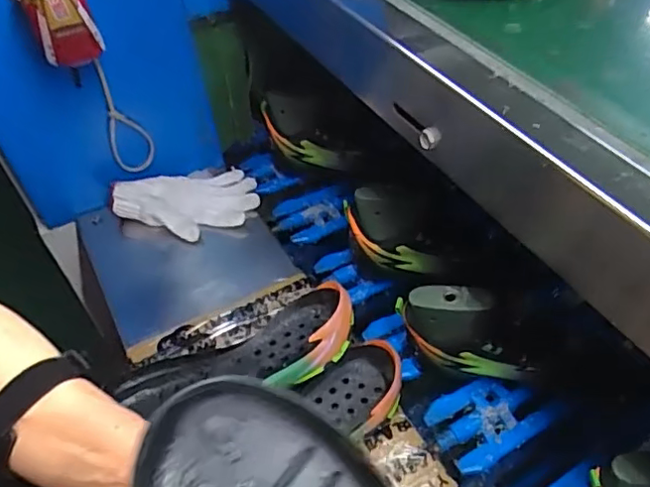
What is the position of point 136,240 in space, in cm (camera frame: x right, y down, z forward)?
(-27.6, -0.4, 89.7)

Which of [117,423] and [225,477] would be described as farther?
[117,423]

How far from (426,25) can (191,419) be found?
1.191 ft

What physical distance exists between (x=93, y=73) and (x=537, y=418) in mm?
704

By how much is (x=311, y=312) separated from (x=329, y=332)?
0.062 m

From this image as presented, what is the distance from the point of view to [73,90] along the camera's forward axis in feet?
2.683

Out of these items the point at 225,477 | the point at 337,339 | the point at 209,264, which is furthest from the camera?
the point at 209,264

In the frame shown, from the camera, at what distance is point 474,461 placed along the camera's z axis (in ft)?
2.064

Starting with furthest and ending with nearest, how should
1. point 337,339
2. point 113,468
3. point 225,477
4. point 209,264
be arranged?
1. point 209,264
2. point 337,339
3. point 113,468
4. point 225,477

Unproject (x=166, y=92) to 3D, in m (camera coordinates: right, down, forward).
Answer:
(-0.223, -0.215, 0.861)

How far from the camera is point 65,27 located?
2.240 feet

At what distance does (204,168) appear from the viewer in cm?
95.0

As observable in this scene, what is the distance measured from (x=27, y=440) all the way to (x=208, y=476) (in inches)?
5.41

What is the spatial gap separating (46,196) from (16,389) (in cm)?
61.9

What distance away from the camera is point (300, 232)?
35.56 inches

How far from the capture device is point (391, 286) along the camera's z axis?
807mm

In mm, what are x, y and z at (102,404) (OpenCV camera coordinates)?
(-131, 96, 360)

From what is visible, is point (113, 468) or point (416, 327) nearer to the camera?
point (113, 468)

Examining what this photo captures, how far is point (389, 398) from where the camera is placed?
0.624m

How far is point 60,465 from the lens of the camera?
1.110 feet

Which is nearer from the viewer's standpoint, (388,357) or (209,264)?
(388,357)

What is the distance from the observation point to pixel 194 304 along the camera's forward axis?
2.611 ft

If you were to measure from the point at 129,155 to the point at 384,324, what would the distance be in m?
0.446
